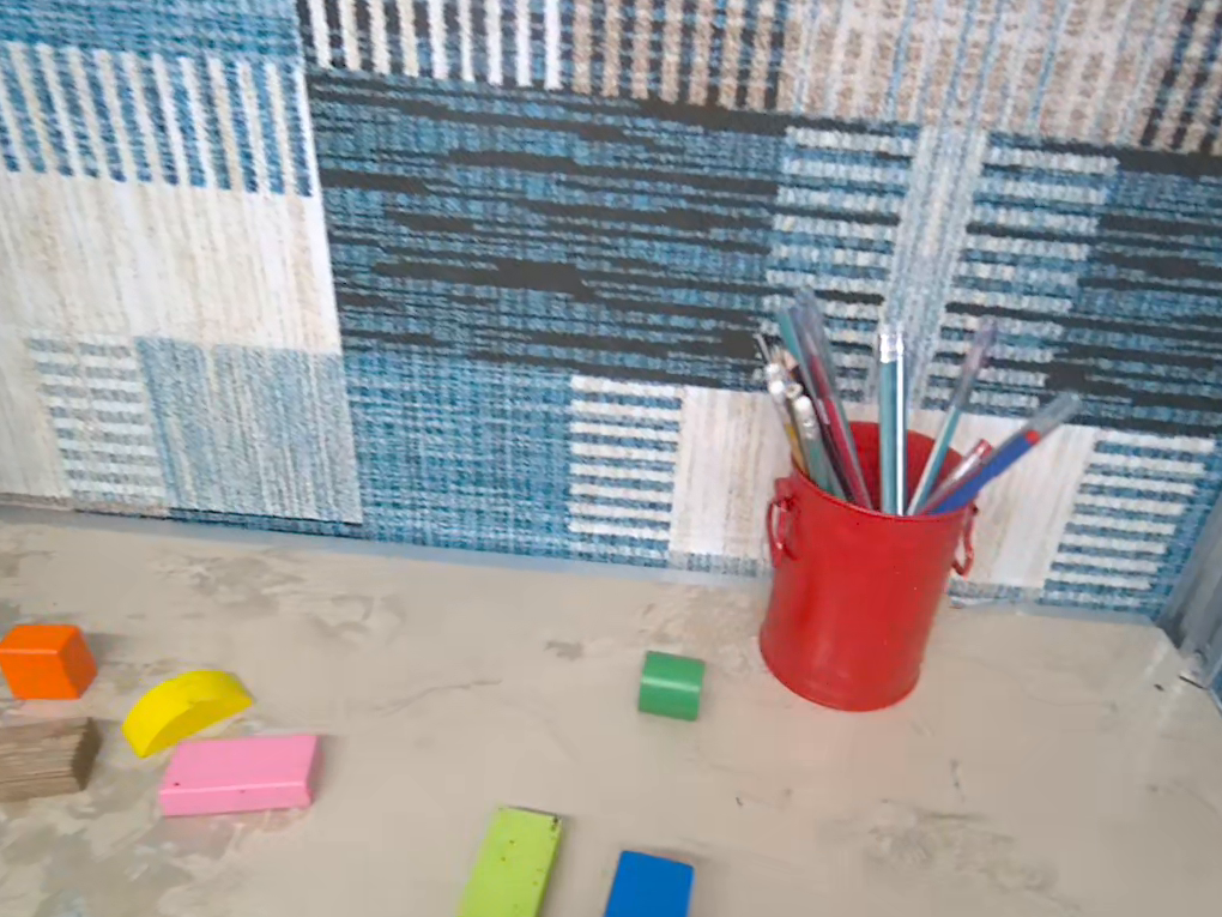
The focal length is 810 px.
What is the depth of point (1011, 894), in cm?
35.4
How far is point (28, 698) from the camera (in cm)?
39.4
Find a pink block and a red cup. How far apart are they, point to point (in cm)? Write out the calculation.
Pink block: pixel (224, 774), depth ≈ 35.0 cm
Red cup: pixel (863, 565), depth ≈ 38.7 cm
Gap across the image ≈ 29.8 cm
Depth gap = 38.7 − 35.0 = 3.7 cm
Straight-line distance = √(gap across the image² + depth gap²) = √(29.8² + 3.7²) = 30.0 cm
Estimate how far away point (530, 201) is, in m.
0.445
